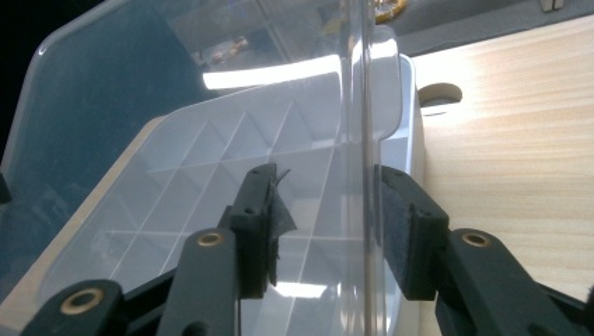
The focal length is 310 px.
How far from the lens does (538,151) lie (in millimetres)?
234

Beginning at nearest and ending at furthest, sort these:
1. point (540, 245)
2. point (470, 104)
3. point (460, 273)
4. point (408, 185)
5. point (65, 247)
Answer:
1. point (460, 273)
2. point (408, 185)
3. point (540, 245)
4. point (65, 247)
5. point (470, 104)

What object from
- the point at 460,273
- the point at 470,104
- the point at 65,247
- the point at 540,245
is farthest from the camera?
the point at 470,104

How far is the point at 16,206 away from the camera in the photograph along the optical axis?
0.768 ft

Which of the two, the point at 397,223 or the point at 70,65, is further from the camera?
the point at 70,65

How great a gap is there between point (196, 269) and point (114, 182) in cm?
23.8

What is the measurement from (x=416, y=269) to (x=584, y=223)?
0.193m

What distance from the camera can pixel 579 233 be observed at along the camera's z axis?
0.191 metres

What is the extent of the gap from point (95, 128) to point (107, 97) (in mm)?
26

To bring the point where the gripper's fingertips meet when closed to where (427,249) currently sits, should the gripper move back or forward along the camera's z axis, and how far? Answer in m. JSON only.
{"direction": "back", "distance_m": 0.038}

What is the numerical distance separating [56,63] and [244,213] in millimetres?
234

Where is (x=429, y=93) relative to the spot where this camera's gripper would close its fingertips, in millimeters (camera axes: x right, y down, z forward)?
(138, -89, 223)

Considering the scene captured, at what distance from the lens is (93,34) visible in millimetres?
213

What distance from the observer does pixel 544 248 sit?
0.632ft

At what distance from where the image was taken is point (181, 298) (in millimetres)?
52

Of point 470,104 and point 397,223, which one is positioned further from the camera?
point 470,104

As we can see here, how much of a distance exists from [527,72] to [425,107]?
95 millimetres

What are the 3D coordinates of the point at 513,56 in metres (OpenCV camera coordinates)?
(0.222, -0.114, 0.310)

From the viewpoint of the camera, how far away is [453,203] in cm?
23.7

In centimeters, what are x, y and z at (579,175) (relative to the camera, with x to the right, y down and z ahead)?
(19.8, 0.6, 21.2)

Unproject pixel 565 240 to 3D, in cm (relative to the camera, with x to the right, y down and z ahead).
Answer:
(17.0, 4.6, 19.1)

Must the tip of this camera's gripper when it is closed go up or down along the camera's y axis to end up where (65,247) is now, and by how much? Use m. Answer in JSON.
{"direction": "down", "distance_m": 0.058}

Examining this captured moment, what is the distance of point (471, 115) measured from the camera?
0.284 metres

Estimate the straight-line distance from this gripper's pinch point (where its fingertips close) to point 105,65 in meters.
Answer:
0.198

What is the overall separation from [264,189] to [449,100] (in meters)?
0.306

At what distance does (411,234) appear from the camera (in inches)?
2.96

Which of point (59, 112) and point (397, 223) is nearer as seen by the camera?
point (397, 223)
